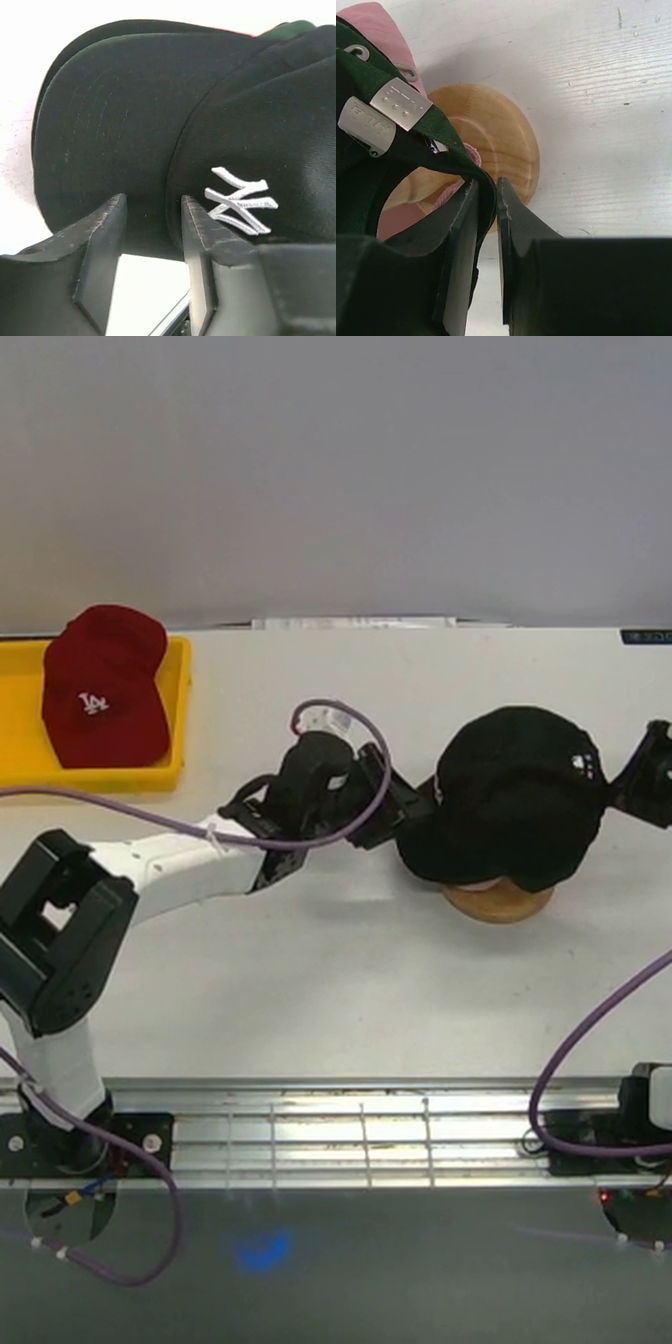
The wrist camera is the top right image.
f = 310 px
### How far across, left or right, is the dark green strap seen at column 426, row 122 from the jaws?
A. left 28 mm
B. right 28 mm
A

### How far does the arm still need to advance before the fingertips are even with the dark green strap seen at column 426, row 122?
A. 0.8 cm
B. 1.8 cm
B

